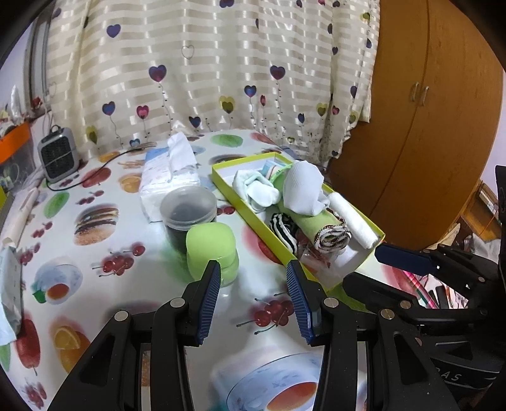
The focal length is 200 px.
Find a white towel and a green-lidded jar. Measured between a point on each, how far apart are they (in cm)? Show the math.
White towel: at (257, 192), depth ≈ 27.1 cm
Green-lidded jar: at (208, 240), depth ≈ 18.1 cm
Difference across the image ≈ 7.4 cm
Depth difference = 27.1 − 18.1 = 9.0 cm
Distance = √(difference across the image² + depth difference²) = √(7.4² + 9.0²) = 11.7 cm
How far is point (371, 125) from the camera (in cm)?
77.9
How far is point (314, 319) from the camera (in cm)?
7.0
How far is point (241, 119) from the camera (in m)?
0.693
